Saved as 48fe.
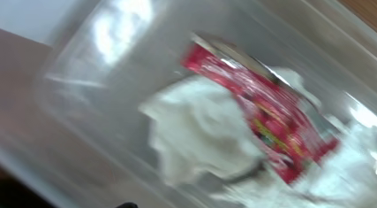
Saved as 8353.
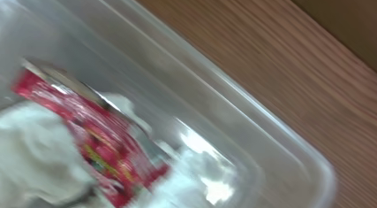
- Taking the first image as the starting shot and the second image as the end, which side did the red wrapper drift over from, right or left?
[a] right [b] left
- [a]
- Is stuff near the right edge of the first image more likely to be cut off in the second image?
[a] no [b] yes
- [a]
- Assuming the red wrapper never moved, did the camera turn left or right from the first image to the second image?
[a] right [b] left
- [a]
